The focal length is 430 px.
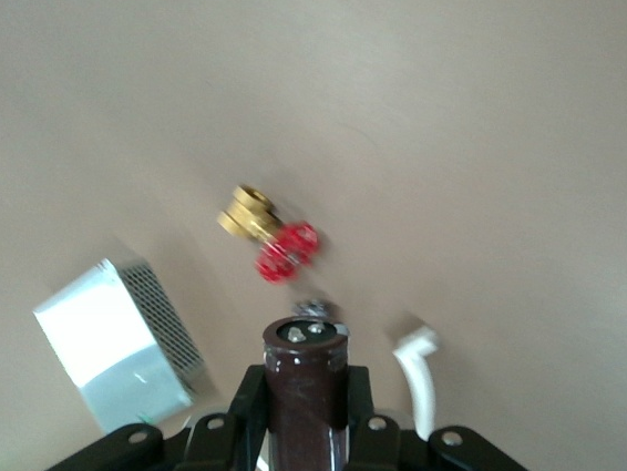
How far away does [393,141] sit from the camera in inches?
12.15

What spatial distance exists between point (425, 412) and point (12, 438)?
437 millimetres

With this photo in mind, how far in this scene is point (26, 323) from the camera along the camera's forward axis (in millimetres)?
435

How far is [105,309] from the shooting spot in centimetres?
35.6

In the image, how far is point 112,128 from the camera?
37.7 cm

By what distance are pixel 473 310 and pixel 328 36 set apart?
226 mm

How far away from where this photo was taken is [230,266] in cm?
36.0

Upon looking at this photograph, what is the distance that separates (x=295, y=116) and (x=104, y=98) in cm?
17.4

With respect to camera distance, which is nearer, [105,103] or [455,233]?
[455,233]

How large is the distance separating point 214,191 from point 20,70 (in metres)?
0.218

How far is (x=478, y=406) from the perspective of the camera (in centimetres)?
31.3

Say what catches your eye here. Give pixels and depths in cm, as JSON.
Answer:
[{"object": "dark brown cylindrical capacitor", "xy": [305, 371], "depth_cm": 13.9}]

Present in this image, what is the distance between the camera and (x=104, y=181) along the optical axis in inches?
15.21

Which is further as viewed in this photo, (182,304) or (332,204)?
(182,304)

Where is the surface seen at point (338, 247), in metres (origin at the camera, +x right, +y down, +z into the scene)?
(0.019, 0.009, 0.330)

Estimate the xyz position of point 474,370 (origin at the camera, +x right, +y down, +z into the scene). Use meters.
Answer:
(0.120, 0.100, 0.310)

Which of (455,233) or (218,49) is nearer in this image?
(455,233)

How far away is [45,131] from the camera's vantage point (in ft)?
1.307
